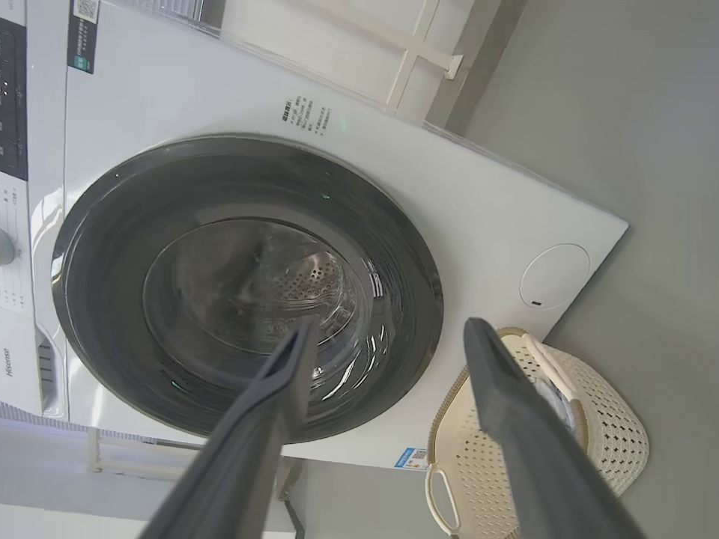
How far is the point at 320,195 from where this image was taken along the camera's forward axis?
0.384 m

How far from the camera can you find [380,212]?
39.4cm

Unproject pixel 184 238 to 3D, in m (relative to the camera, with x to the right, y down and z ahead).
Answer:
(-0.210, -0.038, 0.455)

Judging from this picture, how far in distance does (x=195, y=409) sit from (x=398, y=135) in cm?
46.8

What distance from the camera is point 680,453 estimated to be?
0.369 metres

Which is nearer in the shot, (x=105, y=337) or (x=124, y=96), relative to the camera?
(x=124, y=96)

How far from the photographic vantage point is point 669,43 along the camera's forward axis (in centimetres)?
51.2

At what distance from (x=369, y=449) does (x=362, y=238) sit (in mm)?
429

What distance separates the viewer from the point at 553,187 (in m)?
0.453

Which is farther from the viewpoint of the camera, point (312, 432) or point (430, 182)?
point (312, 432)

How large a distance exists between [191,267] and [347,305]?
0.688 ft

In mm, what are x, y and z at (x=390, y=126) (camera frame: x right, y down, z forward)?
(33, -152, 392)

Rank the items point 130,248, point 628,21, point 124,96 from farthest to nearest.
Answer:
point 628,21 > point 130,248 > point 124,96

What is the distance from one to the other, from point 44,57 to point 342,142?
284 millimetres

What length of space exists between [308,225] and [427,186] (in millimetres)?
144

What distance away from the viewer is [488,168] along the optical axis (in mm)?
424

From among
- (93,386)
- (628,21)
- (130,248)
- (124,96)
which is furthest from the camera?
(628,21)

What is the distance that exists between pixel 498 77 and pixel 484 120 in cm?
13.7

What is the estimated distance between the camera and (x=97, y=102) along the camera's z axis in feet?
1.180

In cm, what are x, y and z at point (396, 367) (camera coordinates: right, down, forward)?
(5.2, 13.7, 51.5)

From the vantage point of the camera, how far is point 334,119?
38.3cm

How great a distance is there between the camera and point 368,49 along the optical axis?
1.082 m

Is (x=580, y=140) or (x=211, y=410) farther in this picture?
(x=580, y=140)
